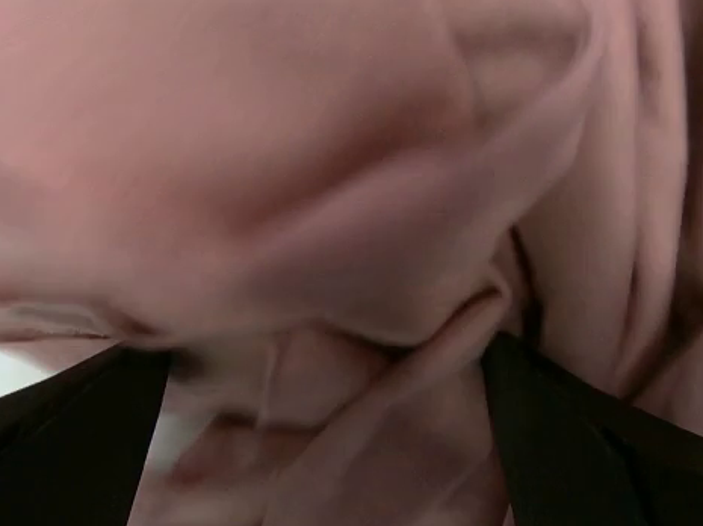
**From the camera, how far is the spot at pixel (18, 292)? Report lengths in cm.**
about 11.0 cm

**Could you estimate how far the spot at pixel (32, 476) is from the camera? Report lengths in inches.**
about 3.4 in

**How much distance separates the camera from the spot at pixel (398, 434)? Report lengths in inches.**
about 5.1 in

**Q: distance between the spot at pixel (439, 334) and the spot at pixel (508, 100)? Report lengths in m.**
about 0.048 m

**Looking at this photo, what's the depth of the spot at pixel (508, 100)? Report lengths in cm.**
about 9.7 cm

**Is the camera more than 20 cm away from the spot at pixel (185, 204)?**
nope

